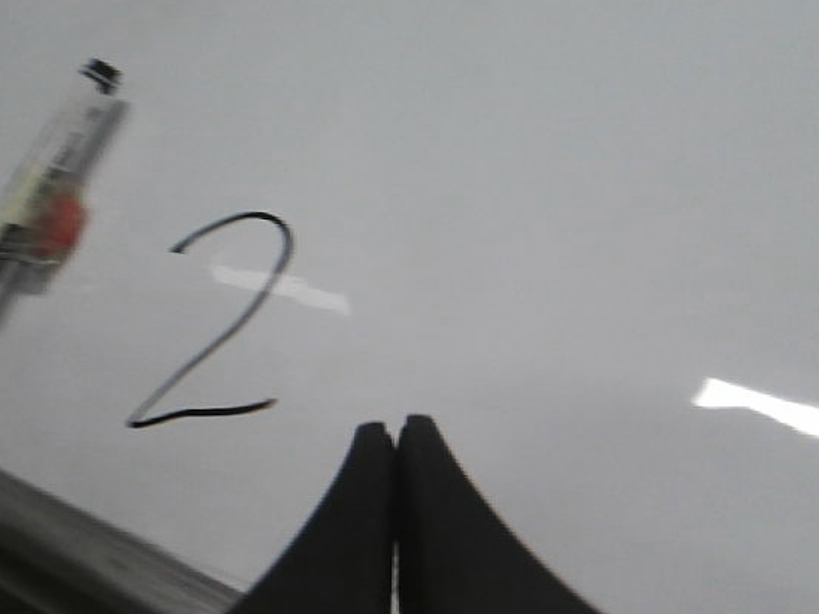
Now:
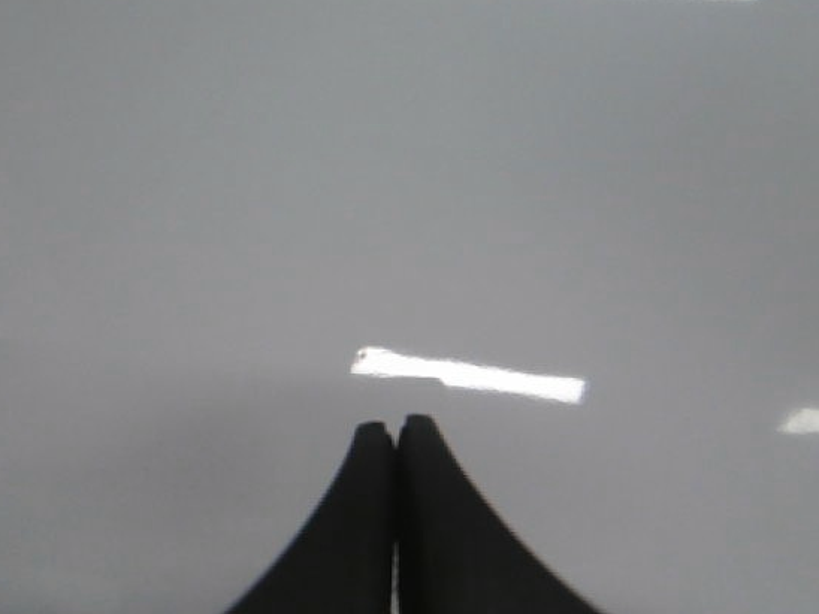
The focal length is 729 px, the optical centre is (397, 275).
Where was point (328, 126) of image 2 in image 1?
[779, 271]
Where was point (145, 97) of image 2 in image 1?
[601, 234]
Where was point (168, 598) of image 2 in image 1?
out of view
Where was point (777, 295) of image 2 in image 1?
out of view
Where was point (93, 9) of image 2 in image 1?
[560, 155]
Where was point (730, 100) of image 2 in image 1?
out of view
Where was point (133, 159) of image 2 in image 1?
[588, 288]
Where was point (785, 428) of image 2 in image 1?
out of view
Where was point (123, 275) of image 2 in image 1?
[575, 389]
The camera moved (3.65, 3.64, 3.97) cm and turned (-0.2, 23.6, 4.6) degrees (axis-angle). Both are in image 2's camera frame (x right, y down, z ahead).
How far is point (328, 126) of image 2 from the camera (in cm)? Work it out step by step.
Match in image 1: (779, 271)
Lens distortion: small
With the camera's turn undone = (779, 271) rotated by (0.2, -23.6, -4.6) degrees = (448, 253)
Shift in y = 253 - 126 = 127 px
Pixels from centre = 253 - 275 = -22 px
Depth = (focal length × move down - pixels from centre × move ahead) / shift = (729 × 3.64 - (-22) × 3.97) / 127 = (2653.56 - (-87.34)) / 127 = 2740.9 / 127 = 21.6 cm
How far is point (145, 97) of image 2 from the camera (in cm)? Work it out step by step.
Match in image 1: (601, 234)
Lens distortion: small
With the camera's turn undone = (601, 234) rotated by (0.2, -23.6, -4.6) degrees = (291, 229)
Shift in x = 291 - 145 = 146 px
Pixels from centre = 291 - 397 = -106 px
Depth = (focal length × move right - pixels from centre × move ahead) / shift = (729 × 3.65 - (-106) × 3.97) / 146 = (2660.85 - (-420.82)) / 146 = 3081.67 / 146 = 21.1 cm
